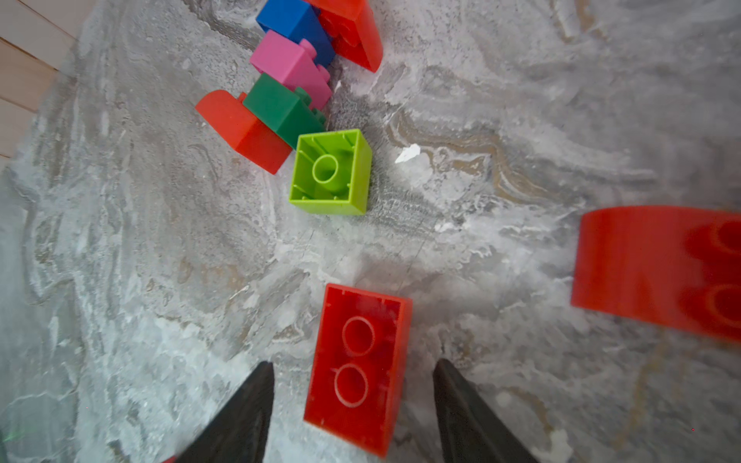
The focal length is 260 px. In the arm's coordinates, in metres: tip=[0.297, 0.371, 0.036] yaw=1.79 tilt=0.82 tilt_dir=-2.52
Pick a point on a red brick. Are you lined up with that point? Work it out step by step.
Red brick: pixel (358, 368)
Where the gripper would land if it went straight down: (357, 376)
Offset right in the image ≈ 0.002 m
Offset up in the image ≈ 0.003 m
Image right, in the arm's axes = (cos(yaw), sin(yaw)) = (cos(1.79), sin(1.79)) = (-0.217, 0.976)
Image up, in the arm's axes = (-sin(yaw), cos(yaw)) = (-0.976, -0.217)
Move = offset right * image right + offset up * image up = 0.002 * (-0.217, 0.976) + 0.003 * (-0.976, -0.217) = (-0.003, 0.001) m
New position = tip + move = (0.297, 0.371) + (-0.003, 0.001) = (0.294, 0.372) m
Distance to move = sqrt((-0.003)^2 + 0.001^2) = 0.003 m
Lined up (within 0.02 m)? 0.003 < 0.02, so yes
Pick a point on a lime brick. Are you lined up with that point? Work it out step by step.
Lime brick: pixel (330, 172)
Where the gripper would land if it went straight down: (357, 376)
Offset right in the image ≈ -0.015 m
Offset up in the image ≈ 0.080 m
Image right, in the arm's axes = (cos(yaw), sin(yaw)) = (cos(1.79), sin(1.79)) = (-0.217, 0.976)
Image up, in the arm's axes = (-sin(yaw), cos(yaw)) = (-0.976, -0.217)
Move = offset right * image right + offset up * image up = -0.015 * (-0.217, 0.976) + 0.080 * (-0.976, -0.217) = (-0.075, -0.032) m
New position = tip + move = (0.297, 0.371) + (-0.075, -0.032) = (0.222, 0.339) m
Distance to move = sqrt((-0.075)^2 + (-0.032)^2) = 0.082 m
Lined up (within 0.02 m)? 0.082 >= 0.02, so no
